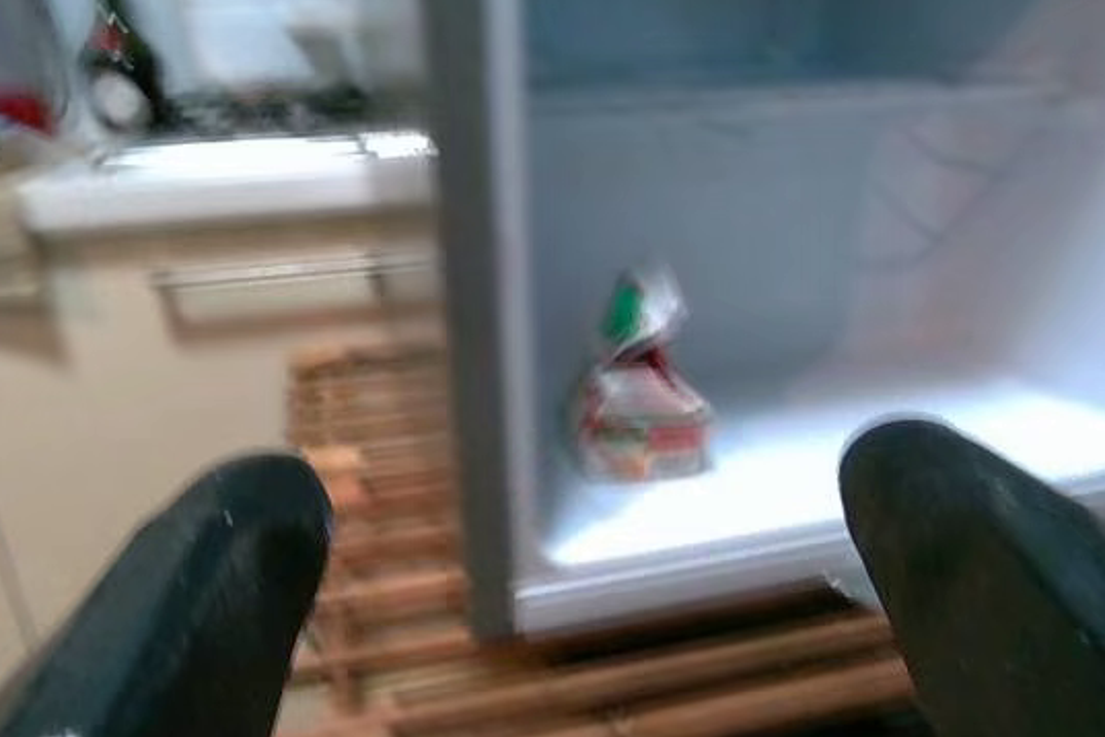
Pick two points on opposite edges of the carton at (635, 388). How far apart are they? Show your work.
True span ~ 10.2 cm
Edge pixels: (613, 289), (656, 480)
Span in pixels = sqrt((656 - 613)**2 + (480 - 289)**2) = 196 px
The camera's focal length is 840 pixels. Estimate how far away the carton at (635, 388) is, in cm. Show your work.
Depth = focal length * true span / span in pixels = 840 * 10.2 / 196 = 43.7 cm
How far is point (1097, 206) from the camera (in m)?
0.452
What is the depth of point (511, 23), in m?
0.269
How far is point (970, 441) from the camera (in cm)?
8.6
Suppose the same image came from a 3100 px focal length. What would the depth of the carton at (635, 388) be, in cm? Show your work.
Depth = focal length * true span / span in pixels = 3100 * 10.2 / 196 = 161.3 cm
